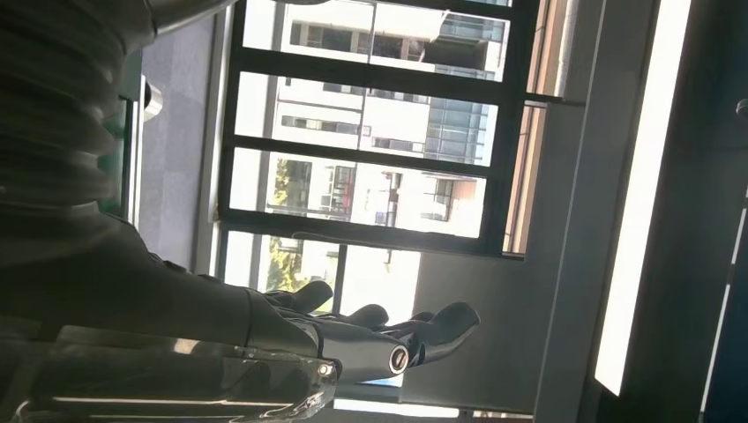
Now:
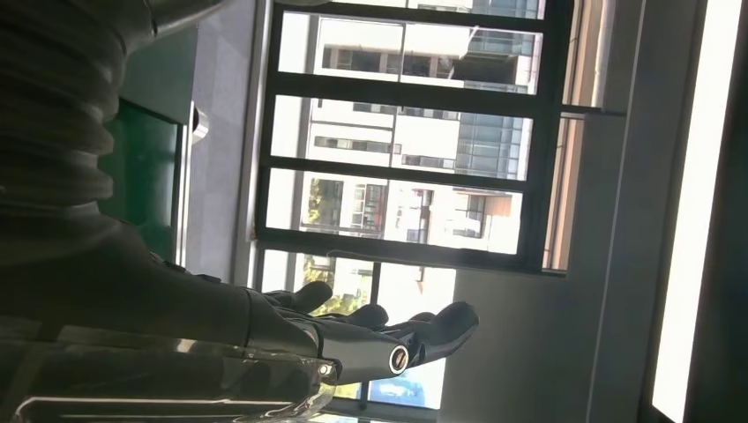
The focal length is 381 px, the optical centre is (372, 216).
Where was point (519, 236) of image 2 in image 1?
[482, 220]
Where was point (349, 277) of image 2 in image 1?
[318, 259]
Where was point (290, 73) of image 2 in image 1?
[256, 49]
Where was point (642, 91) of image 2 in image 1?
[601, 83]
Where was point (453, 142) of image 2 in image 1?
[423, 126]
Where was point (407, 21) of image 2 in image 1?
[378, 1]
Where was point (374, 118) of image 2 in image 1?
[343, 99]
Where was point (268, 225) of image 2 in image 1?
[232, 206]
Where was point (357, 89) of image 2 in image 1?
[326, 69]
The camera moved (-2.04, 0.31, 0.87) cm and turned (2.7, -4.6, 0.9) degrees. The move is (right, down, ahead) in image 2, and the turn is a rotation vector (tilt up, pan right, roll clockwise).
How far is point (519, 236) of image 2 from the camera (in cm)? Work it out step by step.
In image 1: (482, 220)
Lens distortion: small
Without the rotation = (482, 220) rotated by (-2.7, 4.6, -0.9) degrees = (516, 236)
Parallax in x = 516 - 519 = -3 px, too small to triangulate
Estimated depth ≈ 268.2 cm
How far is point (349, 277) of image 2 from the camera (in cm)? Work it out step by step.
In image 1: (318, 259)
Lens distortion: small
Without the rotation = (318, 259) rotated by (-2.7, 4.6, -0.9) degrees = (349, 277)
Parallax in x = 349 - 349 = 0 px, too small to triangulate
Estimated depth ≈ 282.3 cm
